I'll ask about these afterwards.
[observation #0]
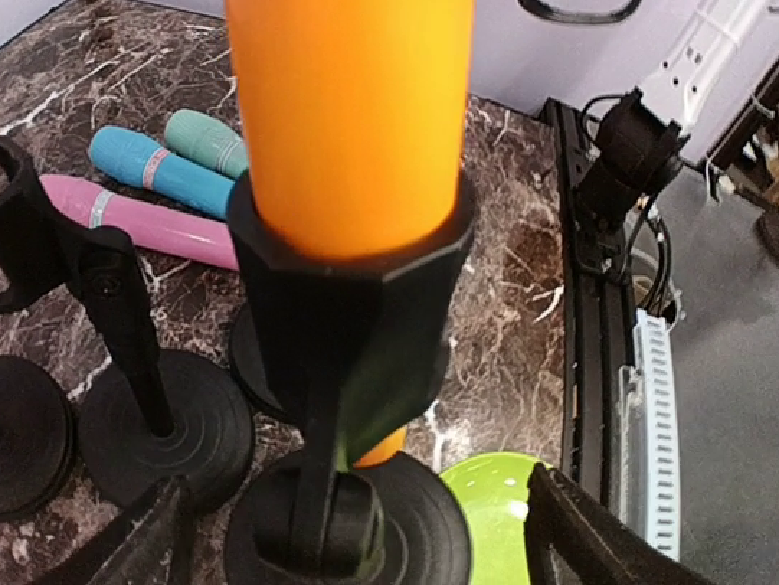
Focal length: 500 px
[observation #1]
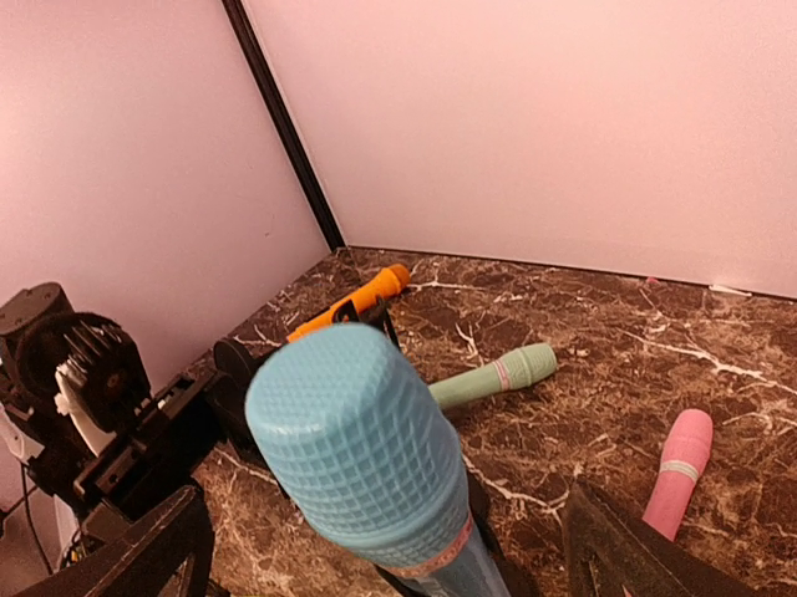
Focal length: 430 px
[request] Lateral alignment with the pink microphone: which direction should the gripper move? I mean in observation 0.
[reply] left
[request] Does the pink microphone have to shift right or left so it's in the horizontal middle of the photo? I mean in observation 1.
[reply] left
